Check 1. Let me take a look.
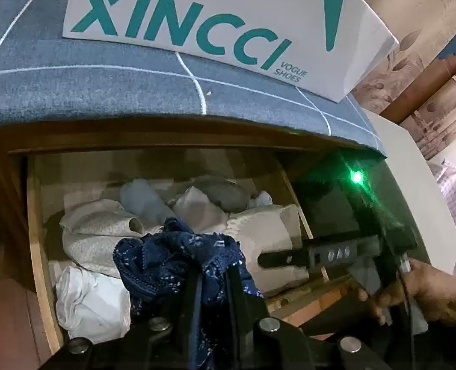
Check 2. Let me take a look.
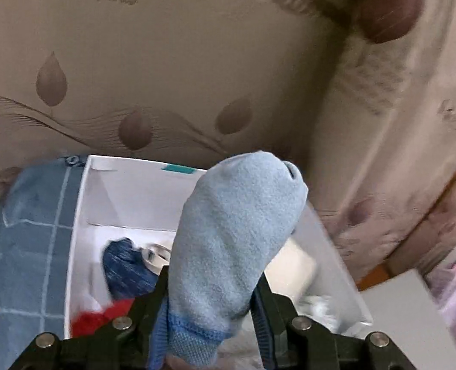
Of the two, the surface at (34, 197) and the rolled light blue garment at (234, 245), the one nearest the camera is the rolled light blue garment at (234, 245).
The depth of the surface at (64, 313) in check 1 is 193 mm.
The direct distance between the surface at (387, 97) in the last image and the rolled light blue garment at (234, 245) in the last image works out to 280 mm.
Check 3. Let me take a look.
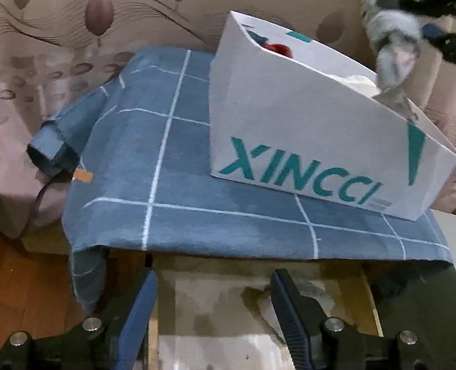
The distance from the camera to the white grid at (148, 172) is 201 mm.
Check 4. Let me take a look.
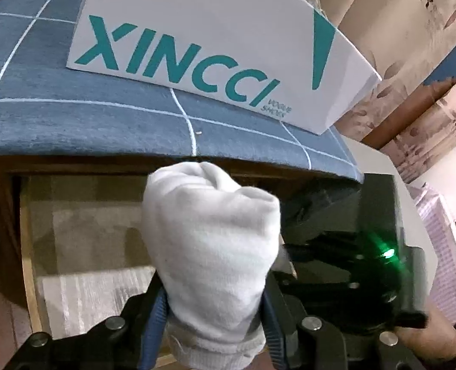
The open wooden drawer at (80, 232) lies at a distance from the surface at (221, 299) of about 281 mm.
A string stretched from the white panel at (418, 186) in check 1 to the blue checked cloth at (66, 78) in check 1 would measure 605 mm.
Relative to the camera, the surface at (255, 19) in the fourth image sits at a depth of 154 mm.
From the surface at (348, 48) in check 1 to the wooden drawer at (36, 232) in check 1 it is 341 mm.
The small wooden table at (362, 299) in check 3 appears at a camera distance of 390 mm.
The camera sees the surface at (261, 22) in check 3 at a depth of 320 mm.
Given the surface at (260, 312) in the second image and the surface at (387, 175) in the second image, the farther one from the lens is the surface at (387, 175) in the second image.
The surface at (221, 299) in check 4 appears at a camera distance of 92 mm.
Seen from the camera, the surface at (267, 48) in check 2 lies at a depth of 326 mm.
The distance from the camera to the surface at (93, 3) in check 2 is 232 mm.
